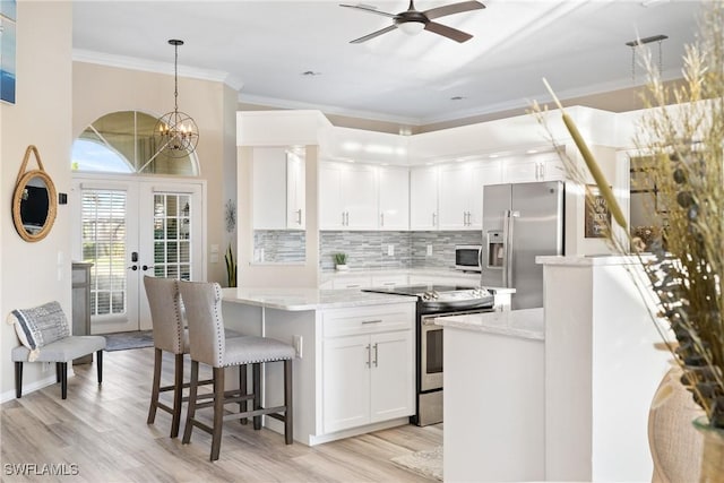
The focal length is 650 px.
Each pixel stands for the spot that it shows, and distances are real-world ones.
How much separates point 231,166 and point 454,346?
246 inches

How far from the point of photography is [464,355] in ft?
9.18

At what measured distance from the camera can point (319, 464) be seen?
358 cm

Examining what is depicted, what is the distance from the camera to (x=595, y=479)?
221cm

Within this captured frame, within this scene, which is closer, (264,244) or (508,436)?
(508,436)

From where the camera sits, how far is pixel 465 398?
2803mm

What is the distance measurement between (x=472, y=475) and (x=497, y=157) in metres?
5.11

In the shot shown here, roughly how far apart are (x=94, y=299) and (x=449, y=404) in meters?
6.28

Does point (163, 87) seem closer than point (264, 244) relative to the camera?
No

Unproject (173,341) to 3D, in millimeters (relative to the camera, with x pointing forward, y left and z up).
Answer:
(4008, 1162, -614)

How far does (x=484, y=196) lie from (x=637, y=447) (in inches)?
203

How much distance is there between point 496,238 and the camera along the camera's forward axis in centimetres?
717

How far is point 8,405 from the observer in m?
4.80

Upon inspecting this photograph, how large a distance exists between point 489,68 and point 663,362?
5.54m

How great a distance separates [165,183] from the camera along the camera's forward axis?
826 centimetres

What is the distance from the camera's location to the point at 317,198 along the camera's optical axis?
636 centimetres

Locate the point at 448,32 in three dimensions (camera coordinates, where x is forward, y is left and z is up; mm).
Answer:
(4812, -641, 1550)

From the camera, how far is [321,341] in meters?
3.89

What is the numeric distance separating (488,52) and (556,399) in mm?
5147

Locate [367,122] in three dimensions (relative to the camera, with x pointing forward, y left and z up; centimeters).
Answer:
(1025, -8, 187)

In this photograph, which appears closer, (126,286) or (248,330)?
(248,330)

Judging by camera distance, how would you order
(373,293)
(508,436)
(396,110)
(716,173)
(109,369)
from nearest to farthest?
1. (716,173)
2. (508,436)
3. (373,293)
4. (109,369)
5. (396,110)

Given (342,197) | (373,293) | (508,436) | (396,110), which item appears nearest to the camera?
(508,436)
